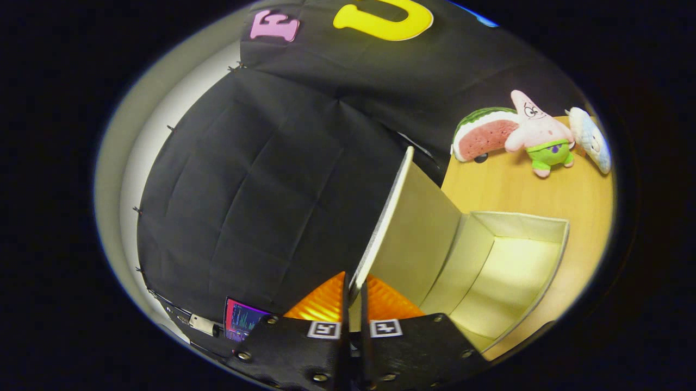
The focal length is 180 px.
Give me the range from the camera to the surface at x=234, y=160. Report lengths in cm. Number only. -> 72.1
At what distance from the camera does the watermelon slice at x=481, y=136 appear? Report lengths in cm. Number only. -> 38.0
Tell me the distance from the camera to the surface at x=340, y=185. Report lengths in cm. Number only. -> 86.0
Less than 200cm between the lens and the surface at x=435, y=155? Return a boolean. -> true
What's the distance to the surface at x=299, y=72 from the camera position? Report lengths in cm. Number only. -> 69.6
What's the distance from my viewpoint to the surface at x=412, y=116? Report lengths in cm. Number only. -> 73.5
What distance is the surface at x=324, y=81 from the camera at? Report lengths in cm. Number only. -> 73.1
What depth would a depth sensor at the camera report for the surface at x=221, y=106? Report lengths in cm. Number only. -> 69.1
